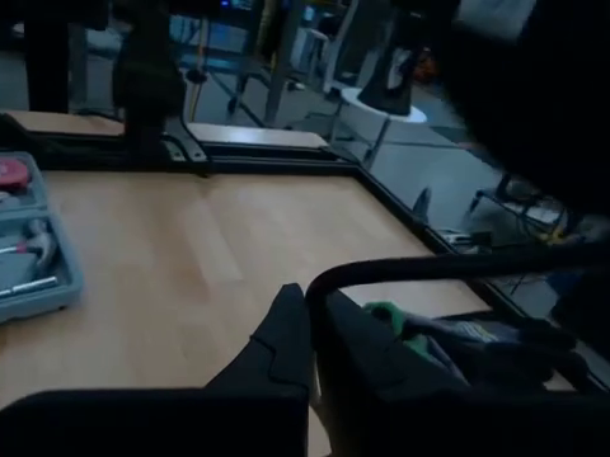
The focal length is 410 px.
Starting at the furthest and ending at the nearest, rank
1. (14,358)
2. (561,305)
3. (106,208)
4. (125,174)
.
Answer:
(561,305), (125,174), (106,208), (14,358)

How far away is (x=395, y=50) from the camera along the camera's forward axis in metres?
1.87

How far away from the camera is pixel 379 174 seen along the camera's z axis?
125.25 inches

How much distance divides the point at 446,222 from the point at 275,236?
2451 mm

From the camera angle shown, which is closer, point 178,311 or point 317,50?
point 178,311

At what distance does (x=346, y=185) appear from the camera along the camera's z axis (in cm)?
73.1

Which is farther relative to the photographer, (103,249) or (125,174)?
(125,174)

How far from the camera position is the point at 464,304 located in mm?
535

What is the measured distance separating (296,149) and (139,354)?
1.688 ft

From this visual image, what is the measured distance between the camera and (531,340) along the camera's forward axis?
16.67 inches

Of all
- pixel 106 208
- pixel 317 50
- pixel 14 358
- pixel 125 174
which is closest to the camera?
pixel 14 358

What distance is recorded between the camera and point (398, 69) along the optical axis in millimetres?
1928

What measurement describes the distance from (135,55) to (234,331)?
34.6 centimetres

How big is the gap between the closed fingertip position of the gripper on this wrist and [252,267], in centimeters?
36.6

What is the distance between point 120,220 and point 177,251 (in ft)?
0.28

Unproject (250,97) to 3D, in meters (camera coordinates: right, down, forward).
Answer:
(-0.444, -1.073, 3.347)

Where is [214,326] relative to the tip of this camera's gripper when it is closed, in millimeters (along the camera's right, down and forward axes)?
(-87, 73, 269)

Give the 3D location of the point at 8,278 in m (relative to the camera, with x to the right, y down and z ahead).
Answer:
(-0.251, 0.043, 0.328)

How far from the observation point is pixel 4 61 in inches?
117.97

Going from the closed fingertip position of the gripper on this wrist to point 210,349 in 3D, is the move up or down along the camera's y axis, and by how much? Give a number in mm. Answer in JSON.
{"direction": "down", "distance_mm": 88}

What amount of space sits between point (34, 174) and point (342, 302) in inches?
19.29

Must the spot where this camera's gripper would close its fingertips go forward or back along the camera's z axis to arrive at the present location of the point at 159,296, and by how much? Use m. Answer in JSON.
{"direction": "forward", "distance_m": 0.280}

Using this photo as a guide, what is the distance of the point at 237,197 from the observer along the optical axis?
59.2cm

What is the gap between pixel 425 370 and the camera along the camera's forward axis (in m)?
0.06

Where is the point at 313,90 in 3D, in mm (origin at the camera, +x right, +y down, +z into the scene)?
(65, -1177, 3547)

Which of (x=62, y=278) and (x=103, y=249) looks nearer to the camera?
(x=62, y=278)

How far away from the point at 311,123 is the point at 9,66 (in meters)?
2.38
